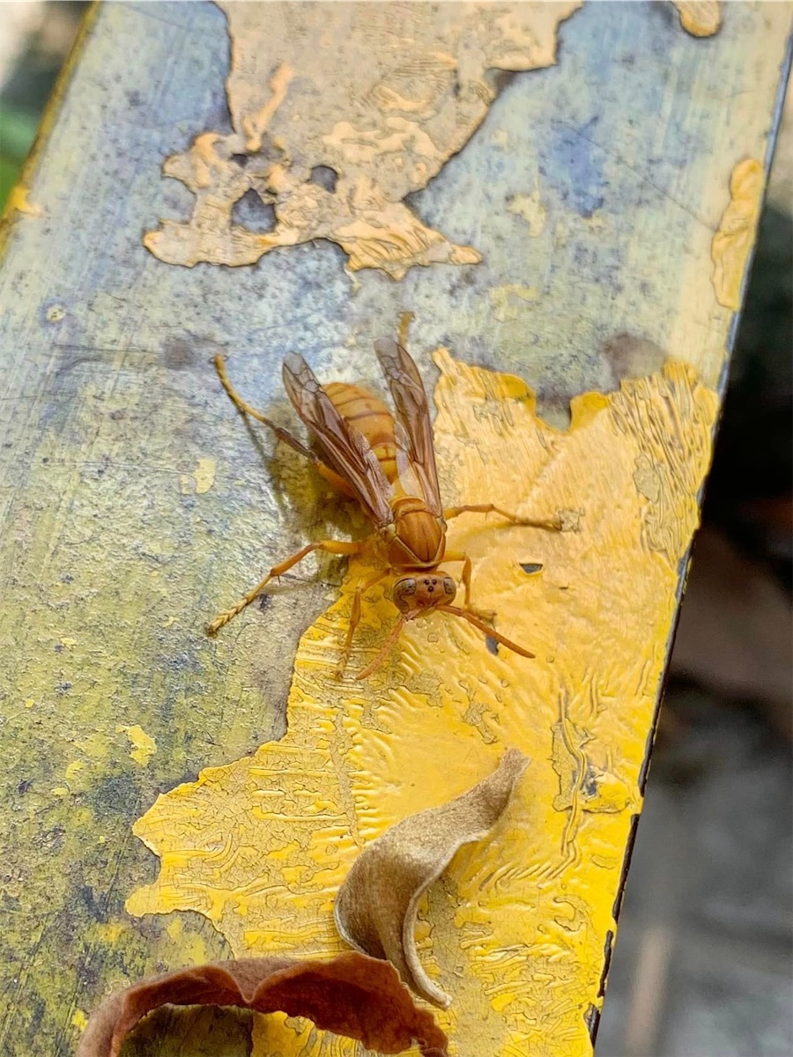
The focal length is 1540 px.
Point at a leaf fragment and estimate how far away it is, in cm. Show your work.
Pixel: (413, 873)
Opposite edges: (363, 951), (511, 749)
Span in pixels = √((511 − 363)² + (951 − 749)²) = 250 px
True span ≈ 2.1 cm
Depth = focal length × true span / span in pixels = 1540 × 2.1 / 250 = 12.9 cm
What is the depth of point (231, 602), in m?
0.14
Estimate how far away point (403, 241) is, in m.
0.16
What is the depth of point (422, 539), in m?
0.14
